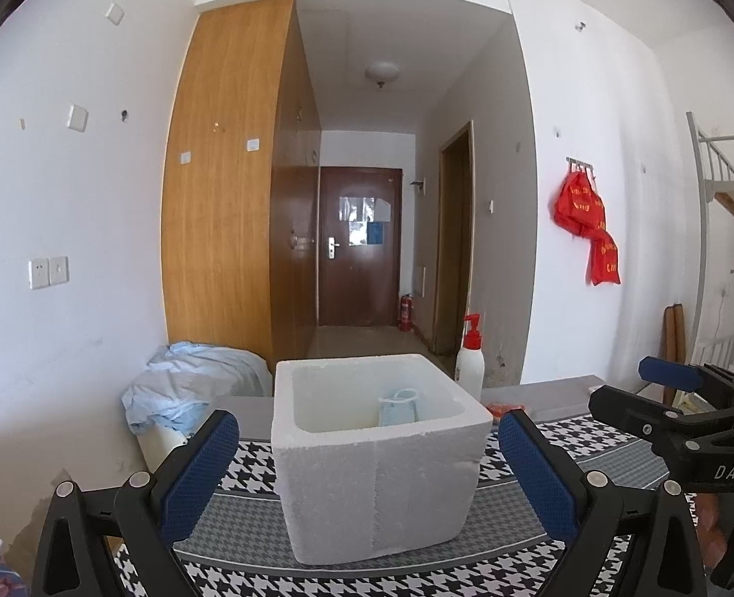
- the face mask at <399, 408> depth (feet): 1.2
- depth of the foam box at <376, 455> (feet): 0.7
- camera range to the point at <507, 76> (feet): 4.6
